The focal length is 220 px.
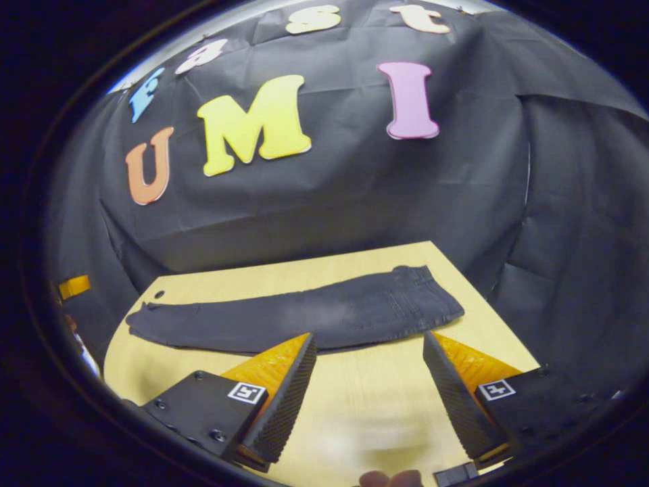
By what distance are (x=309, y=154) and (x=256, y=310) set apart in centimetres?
46.5

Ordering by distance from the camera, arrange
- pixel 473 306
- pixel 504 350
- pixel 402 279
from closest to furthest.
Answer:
pixel 504 350 → pixel 473 306 → pixel 402 279

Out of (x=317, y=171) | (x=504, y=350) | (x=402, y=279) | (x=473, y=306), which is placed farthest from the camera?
(x=317, y=171)

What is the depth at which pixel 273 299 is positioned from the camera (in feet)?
1.688

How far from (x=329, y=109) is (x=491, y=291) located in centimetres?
108.6

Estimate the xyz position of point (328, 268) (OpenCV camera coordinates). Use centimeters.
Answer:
(1.2, 8.4, 62.7)

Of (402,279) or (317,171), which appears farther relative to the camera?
(317,171)

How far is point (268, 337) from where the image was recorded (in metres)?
0.388

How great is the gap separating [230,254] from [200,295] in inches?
7.58

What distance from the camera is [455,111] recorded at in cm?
46.0

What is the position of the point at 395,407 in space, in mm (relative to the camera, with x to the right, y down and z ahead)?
(81, 257, 204)

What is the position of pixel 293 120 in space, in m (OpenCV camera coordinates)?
(-0.104, -0.377, 0.501)

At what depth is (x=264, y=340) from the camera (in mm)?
382

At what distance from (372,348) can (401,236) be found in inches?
18.59

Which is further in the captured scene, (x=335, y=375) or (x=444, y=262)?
(x=444, y=262)

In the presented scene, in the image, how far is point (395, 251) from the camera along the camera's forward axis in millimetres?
650

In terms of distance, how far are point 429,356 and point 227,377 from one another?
0.122m

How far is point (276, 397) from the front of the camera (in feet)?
0.226

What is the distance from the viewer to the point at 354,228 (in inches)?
26.16

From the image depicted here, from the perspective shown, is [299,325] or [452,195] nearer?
[299,325]

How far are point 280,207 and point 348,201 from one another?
7.70 inches

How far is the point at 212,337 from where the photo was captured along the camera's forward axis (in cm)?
40.3

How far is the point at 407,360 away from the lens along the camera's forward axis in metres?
0.279
